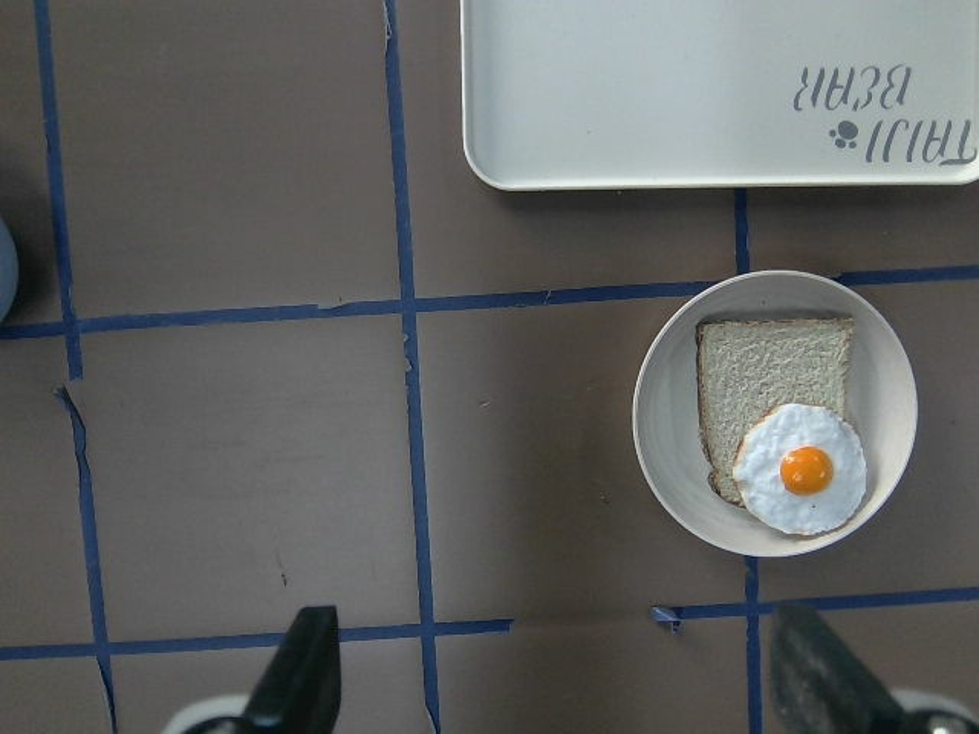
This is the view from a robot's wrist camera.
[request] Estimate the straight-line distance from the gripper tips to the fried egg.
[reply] I estimate 38.1 cm.
